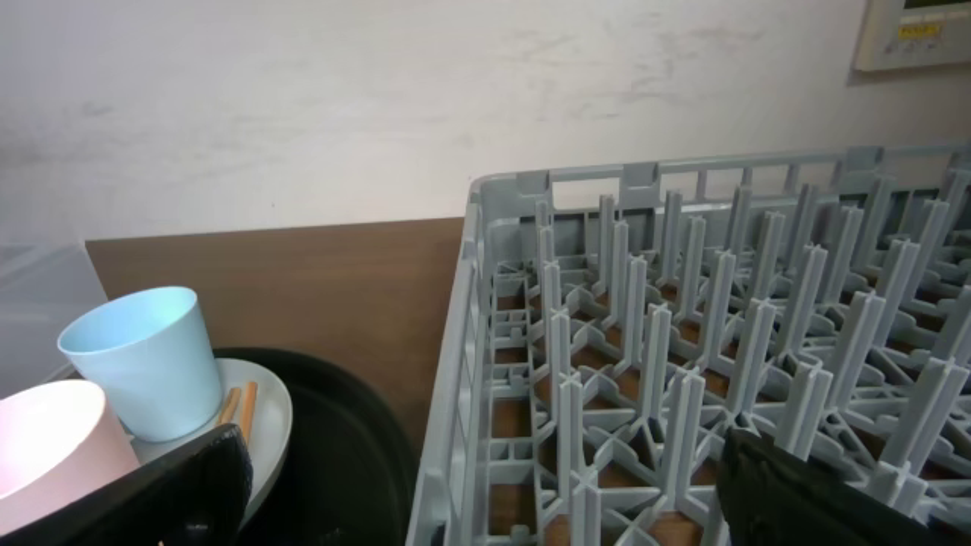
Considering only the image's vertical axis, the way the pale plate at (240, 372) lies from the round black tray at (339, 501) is up.
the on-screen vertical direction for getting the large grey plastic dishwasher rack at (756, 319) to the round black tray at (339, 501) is down
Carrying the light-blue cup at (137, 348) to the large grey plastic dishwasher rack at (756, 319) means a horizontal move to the right in the frame.
